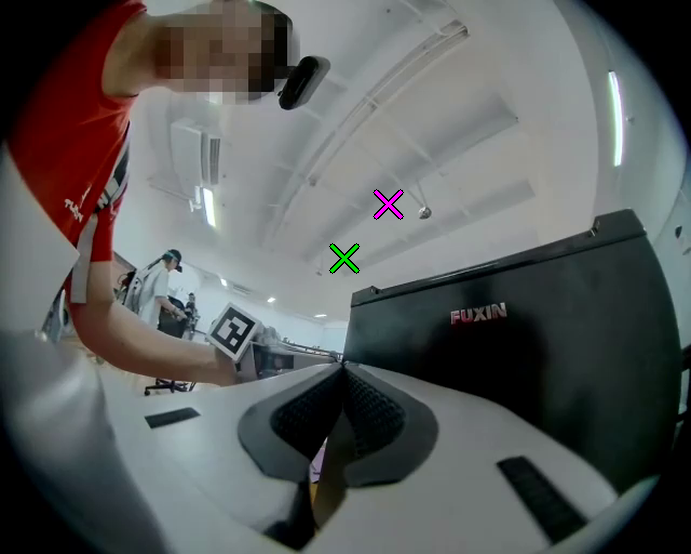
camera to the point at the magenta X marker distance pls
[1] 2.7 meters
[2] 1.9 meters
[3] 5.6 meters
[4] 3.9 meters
[1]
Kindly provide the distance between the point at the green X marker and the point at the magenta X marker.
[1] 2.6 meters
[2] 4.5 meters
[1]
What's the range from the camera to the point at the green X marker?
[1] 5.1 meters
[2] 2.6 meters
[1]
